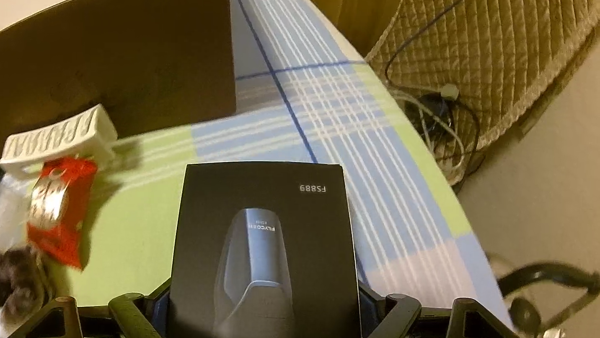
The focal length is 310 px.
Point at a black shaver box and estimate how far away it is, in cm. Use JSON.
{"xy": [263, 291], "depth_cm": 10.6}
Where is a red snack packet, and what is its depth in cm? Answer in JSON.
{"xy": [60, 192], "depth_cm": 16.2}
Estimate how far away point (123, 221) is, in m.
0.188
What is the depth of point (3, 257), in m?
0.139
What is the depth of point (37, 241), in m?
0.162
